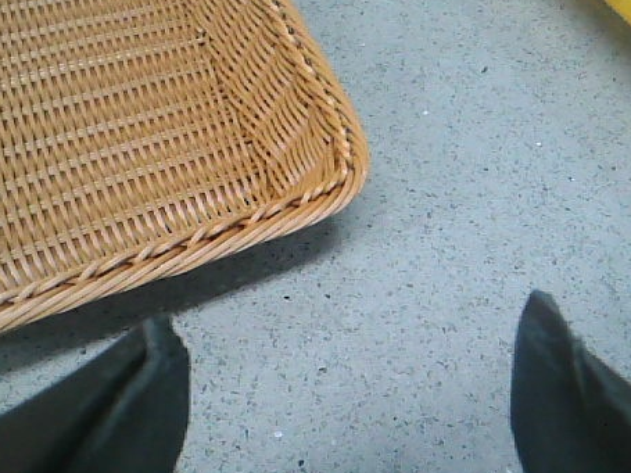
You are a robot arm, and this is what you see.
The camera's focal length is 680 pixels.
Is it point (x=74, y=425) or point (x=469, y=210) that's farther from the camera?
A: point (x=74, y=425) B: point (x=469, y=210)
B
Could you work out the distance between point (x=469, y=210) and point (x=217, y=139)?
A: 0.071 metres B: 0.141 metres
B
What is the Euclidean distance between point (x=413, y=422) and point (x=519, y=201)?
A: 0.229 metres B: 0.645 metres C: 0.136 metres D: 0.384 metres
C
